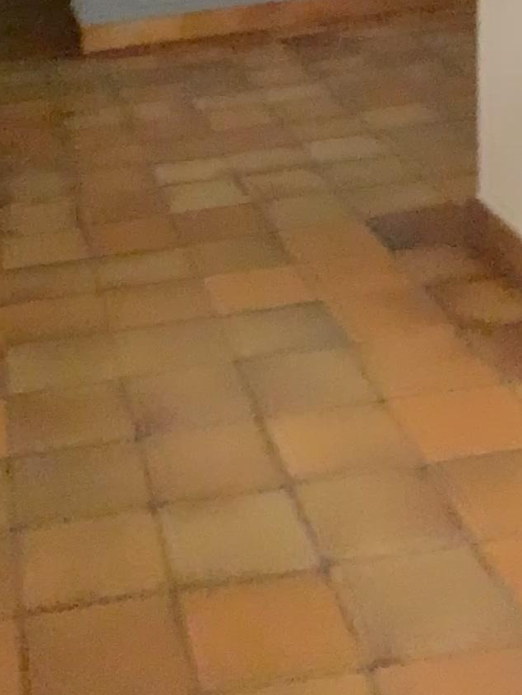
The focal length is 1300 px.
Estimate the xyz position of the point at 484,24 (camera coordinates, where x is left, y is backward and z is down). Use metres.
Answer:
(-0.53, -3.09, -0.77)

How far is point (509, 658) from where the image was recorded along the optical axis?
2010 mm

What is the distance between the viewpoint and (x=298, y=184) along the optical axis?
3.86 metres

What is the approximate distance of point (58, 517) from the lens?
2.39 metres

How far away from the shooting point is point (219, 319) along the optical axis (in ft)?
10.1

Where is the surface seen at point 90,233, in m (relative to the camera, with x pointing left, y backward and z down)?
(0.48, -3.63, -0.32)

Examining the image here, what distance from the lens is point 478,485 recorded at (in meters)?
2.41

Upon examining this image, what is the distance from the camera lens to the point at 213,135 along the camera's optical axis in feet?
14.3

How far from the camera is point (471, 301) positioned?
307 cm

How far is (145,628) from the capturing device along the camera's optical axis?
82.7 inches

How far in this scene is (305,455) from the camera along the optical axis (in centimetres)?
254

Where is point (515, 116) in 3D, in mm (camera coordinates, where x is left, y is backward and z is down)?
(-594, -3089, -543)
